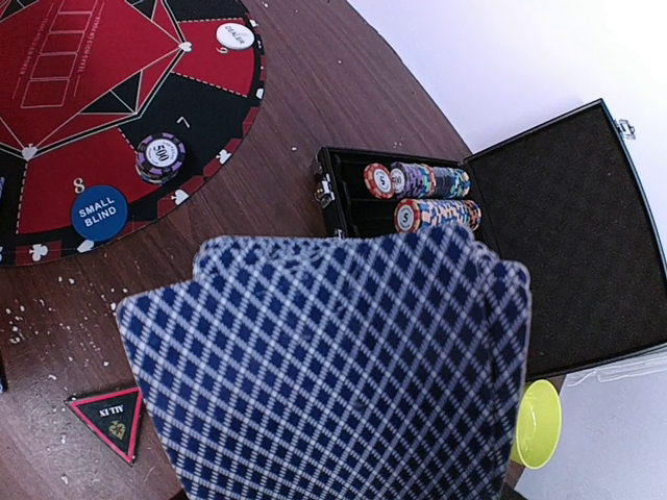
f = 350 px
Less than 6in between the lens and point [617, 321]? No.
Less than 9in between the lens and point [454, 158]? No.
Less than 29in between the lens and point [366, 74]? Yes.
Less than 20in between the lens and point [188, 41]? Yes.
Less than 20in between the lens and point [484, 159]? Yes.
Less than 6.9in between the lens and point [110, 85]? No.
